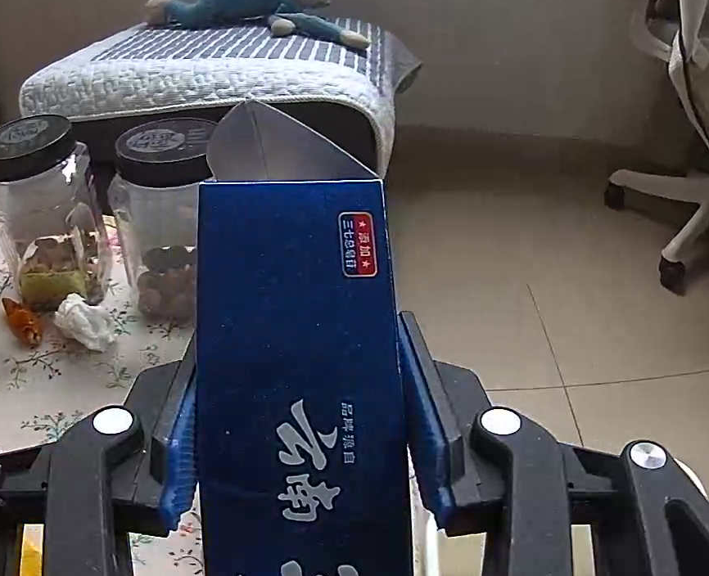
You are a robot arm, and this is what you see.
<question>What is the distance between the camera and the surface at 255,139?</question>
<answer>11.1cm</answer>
<question>Quick one: depth of the surface at 309,204?</question>
<answer>10.3cm</answer>
<question>From this vantage point, how far off is the surface at 366,574?</question>
<answer>8.9cm</answer>
